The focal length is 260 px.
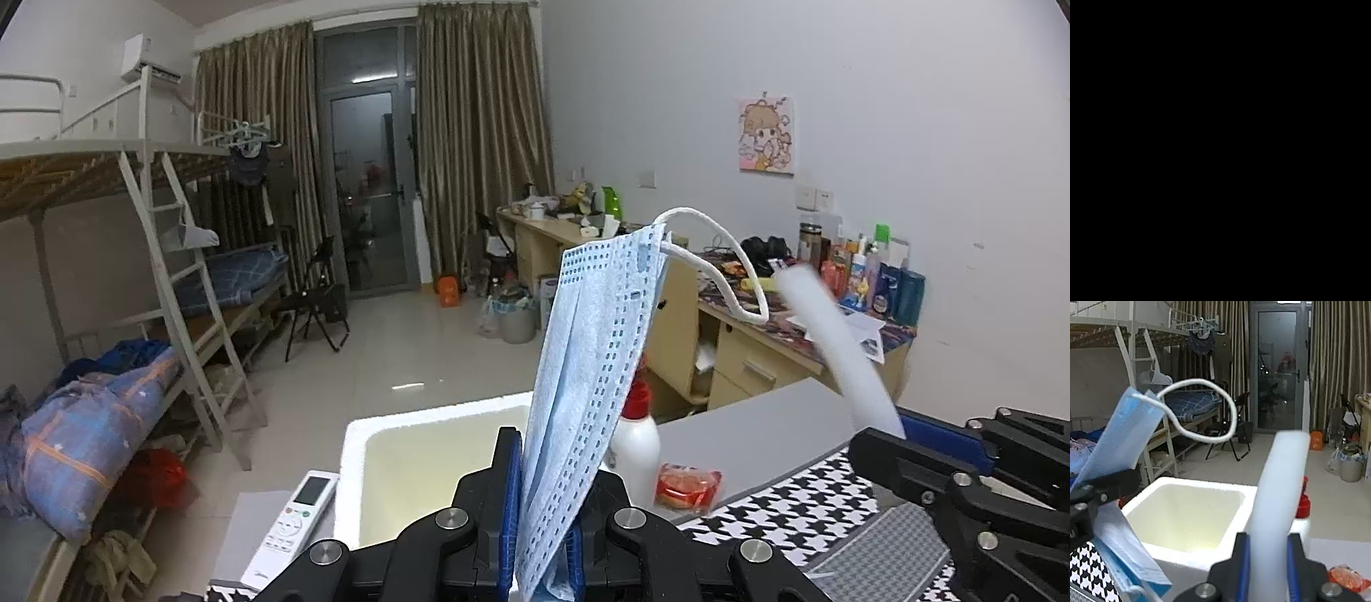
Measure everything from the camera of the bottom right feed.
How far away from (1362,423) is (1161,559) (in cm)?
292.2

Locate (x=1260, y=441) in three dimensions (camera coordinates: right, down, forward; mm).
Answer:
(568, -141, 3702)

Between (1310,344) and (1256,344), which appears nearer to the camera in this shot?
(1310,344)

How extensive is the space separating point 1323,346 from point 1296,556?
3728 mm

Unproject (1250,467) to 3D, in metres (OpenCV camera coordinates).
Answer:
(0.316, 0.174, 2.801)

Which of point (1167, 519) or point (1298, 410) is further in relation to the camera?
point (1298, 410)

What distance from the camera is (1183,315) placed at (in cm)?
373.9

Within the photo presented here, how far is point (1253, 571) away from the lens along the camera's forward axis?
0.344 ft

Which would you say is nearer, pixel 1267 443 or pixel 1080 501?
pixel 1080 501

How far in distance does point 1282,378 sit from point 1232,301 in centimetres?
142.1

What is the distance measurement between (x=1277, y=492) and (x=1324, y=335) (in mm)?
3721

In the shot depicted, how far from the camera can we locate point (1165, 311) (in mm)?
3726

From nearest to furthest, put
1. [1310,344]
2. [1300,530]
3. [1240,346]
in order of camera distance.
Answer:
[1300,530] → [1310,344] → [1240,346]

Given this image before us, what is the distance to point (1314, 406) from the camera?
3.480m

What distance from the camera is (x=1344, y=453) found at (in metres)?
2.320

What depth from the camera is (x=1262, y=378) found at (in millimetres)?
3855

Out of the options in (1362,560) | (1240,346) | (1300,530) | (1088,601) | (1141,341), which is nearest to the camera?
(1300,530)

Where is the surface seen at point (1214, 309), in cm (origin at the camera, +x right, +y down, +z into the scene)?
(-16.6, -215.1, 356.4)

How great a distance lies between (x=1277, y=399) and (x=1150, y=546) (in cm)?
383.7

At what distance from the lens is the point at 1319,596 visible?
0.065m

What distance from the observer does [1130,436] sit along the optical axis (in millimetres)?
167

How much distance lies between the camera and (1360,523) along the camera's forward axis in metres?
1.668

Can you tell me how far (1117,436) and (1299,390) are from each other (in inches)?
151.86
